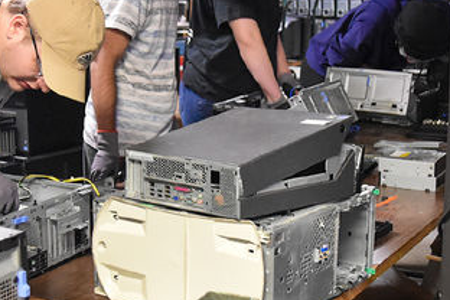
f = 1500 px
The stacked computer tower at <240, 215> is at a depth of 2.5m.
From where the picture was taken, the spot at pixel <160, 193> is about 2.6m away.
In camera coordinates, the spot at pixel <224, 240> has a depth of 2.5m.
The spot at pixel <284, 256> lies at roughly 2.6m from the camera.
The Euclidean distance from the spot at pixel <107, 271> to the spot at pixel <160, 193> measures 0.2m.
